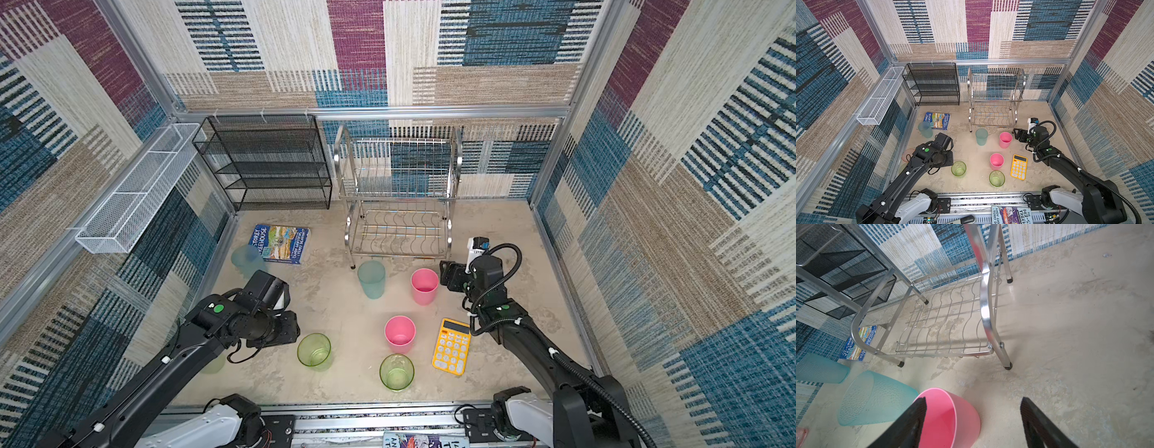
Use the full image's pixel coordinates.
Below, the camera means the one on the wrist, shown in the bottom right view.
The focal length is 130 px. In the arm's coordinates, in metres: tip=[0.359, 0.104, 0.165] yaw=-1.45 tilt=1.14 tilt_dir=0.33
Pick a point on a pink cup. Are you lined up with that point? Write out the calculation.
Pink cup: pixel (943, 423)
Going straight down, the gripper lands at: (1009, 419)
Gap right in the image ≈ -0.113 m
Gap up in the image ≈ -0.002 m
Image right, in the arm's axes = (cos(yaw), sin(yaw)) = (cos(-1.45), sin(-1.45)) = (0.121, -0.993)
Image up, in the arm's axes = (-sin(yaw), cos(yaw)) = (0.993, 0.121)
Move = gap right · image right + gap up · image up = -0.113 · (0.121, -0.993) + (-0.002) · (0.993, 0.121) = (-0.016, 0.112) m
Target = tip + move = (0.359, 0.104) + (-0.016, 0.112) = (0.343, 0.216) m
Length of the move = √((-0.016)² + 0.112²) = 0.113 m
Lined up (within 0.02 m)? 0.113 ≥ 0.02, so no
